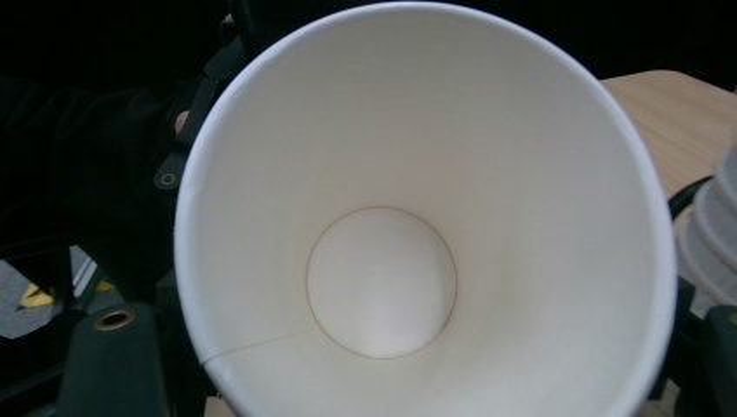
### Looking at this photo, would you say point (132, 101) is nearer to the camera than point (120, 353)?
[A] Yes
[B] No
[B]

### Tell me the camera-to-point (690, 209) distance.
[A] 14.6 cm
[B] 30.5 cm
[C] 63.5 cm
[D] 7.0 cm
[A]

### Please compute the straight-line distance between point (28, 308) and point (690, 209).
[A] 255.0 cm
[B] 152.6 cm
[B]

